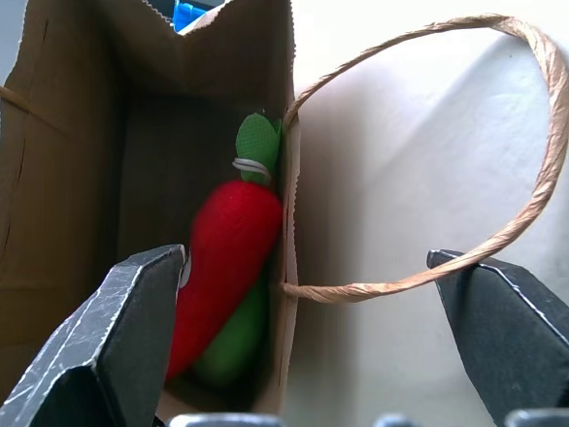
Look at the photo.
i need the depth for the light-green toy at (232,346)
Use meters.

about 0.186 m

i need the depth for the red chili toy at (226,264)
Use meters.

about 0.173 m

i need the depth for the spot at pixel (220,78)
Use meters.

about 0.232 m

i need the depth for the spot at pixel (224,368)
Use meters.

about 0.186 m

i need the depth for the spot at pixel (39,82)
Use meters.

about 0.183 m

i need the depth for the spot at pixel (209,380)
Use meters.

about 0.190 m

